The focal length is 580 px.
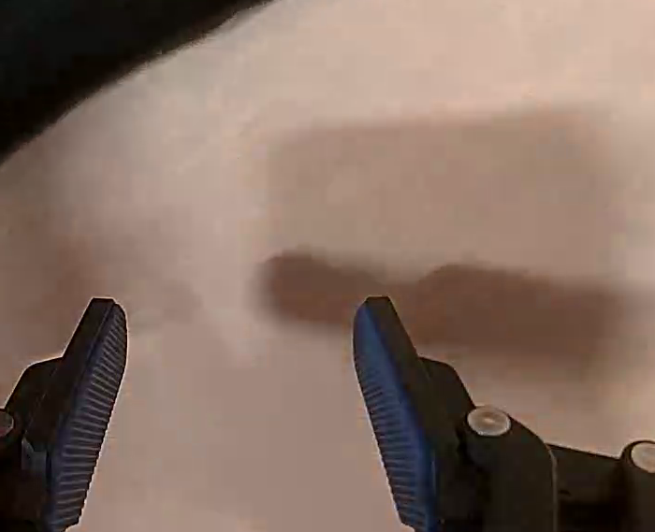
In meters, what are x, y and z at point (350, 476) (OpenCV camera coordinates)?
(0.009, 0.066, 0.171)

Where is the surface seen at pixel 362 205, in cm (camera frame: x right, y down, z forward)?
(1.0, -1.7, 16.1)

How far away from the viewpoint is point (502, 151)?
0.497 ft

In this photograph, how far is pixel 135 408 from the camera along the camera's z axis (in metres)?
0.182

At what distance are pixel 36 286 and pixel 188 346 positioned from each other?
6.3cm

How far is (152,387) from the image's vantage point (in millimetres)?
180

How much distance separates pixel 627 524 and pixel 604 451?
0.096 metres

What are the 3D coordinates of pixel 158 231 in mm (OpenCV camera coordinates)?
(-53, -10, 175)

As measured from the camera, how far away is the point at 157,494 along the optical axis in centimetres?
18.5

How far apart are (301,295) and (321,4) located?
0.285ft

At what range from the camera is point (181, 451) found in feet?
0.593

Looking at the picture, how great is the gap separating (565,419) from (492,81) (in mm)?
99

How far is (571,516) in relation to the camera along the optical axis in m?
0.078

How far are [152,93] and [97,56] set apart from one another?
2.3 centimetres

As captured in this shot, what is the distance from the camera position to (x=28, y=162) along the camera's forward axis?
182mm

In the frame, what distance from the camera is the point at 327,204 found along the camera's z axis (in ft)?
0.536

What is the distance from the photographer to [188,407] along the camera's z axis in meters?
0.178

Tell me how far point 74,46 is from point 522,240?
0.501 ft
